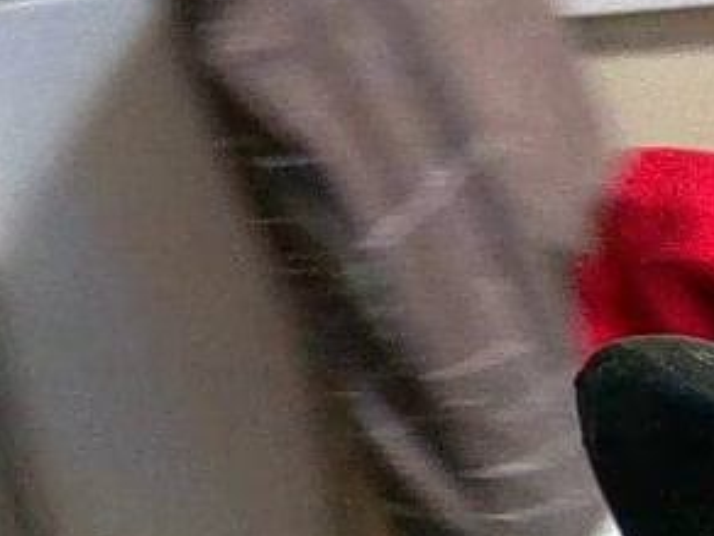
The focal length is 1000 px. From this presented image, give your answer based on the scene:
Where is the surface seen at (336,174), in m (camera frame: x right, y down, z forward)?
(-0.006, -0.023, 0.245)

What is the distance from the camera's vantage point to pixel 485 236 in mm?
267

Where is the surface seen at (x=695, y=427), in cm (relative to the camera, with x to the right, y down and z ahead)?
(2.8, 1.3, 8.8)

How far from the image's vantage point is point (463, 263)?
0.265 m

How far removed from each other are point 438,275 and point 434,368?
0.025m

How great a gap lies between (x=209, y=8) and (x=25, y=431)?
0.311m

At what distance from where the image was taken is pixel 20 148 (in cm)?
39.7

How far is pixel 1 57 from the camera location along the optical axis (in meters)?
0.379

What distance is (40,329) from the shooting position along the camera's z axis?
442 mm

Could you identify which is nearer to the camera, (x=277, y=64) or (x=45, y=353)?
(x=277, y=64)

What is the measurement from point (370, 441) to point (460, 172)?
0.082 meters

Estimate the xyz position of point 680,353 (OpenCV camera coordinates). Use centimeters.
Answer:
(2.9, 0.8, 9.7)

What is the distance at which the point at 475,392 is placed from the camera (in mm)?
272

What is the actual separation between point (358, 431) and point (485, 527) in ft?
0.145

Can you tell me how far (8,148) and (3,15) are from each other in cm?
5.6

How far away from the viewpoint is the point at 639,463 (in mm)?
96

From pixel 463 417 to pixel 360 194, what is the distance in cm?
6.9

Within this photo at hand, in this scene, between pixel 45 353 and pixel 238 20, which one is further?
pixel 45 353

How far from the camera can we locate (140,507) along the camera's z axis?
0.492 metres

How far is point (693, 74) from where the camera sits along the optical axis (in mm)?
597
